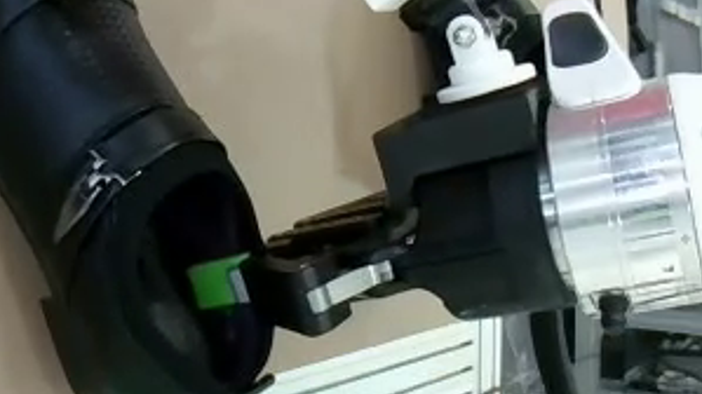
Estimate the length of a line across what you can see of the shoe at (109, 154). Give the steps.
Physical size ≈ 10.0 cm
Opposite edges: (3, 197), (201, 118)
Size in the image = √((201 - 3)² + (197 - 118)²) = 213 px
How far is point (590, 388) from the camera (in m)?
2.66
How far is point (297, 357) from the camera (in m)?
0.57
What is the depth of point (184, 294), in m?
0.40
